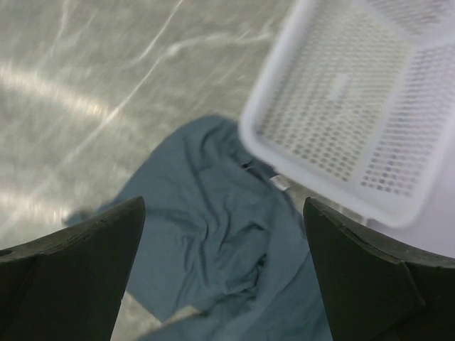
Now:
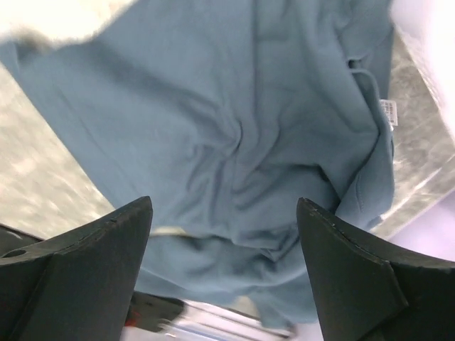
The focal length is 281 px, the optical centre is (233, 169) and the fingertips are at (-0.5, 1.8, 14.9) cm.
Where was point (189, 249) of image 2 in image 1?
[201, 319]
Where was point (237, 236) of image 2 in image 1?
[225, 287]
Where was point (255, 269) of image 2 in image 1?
[245, 306]
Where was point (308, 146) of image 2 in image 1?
[245, 215]
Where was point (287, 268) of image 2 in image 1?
[263, 294]
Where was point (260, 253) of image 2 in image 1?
[246, 295]
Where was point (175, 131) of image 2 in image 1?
[168, 234]
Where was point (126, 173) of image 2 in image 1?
[145, 274]
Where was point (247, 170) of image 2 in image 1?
[218, 243]
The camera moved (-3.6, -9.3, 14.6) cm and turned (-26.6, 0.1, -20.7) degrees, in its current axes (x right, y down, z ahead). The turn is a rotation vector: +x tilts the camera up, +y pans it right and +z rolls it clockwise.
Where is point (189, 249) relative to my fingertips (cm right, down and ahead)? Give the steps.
Same point in image 1: (201, 319)
Lens distortion: small
Without the rotation = (201, 319) rotated by (26.6, -0.1, 20.7) degrees = (181, 161)
Parallax in y = 161 - 249 = -88 px
Pixels from centre = 161 - 169 = -8 px
Depth = (focal length * move down - pixels from centre * move ahead) / parallax = (281 * (-9.3) - (-8) * 14.6) / (-88) = (-2613.3 - (-116.8)) / (-88) = -2496.5 / (-88) = 28.4 cm
Right of the camera = (x - centre x) * depth / focal length = (189 - 233) * 28.4 / 281 = -4.4 cm
Down from the camera = (y - centre y) * depth / focal length = (249 - 169) * 28.4 / 281 = 8.1 cm
Offset = (right, down, depth) - fingertips = (-4.4, 8.1, 28.4) - (-0.5, 1.8, 14.9) = (-3.9, 6.3, 13.5) cm
Is that point where the fingertips would close? no
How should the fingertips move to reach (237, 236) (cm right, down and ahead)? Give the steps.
Same point in image 1: (225, 287)
Lens distortion: small
Without the rotation = (225, 287) rotated by (26.6, -0.1, 20.7) degrees = (209, 143)
Parallax in y = 143 - 236 = -93 px
Pixels from centre = 143 - 169 = -26 px
Depth = (focal length * move down - pixels from centre * move ahead) / parallax = (281 * (-9.3) - (-26) * 14.6) / (-93) = (-2613.3 - (-379.6)) / (-93) = -2233.7 / (-93) = 24.0 cm
Right of the camera = (x - centre x) * depth / focal length = (237 - 233) * 24.0 / 281 = 0.3 cm
Down from the camera = (y - centre y) * depth / focal length = (236 - 169) * 24.0 / 281 = 5.7 cm
Offset = (right, down, depth) - fingertips = (0.3, 5.7, 24.0) - (-0.5, 1.8, 14.9) = (0.8, 3.9, 9.1) cm
Is that point where the fingertips would close? no
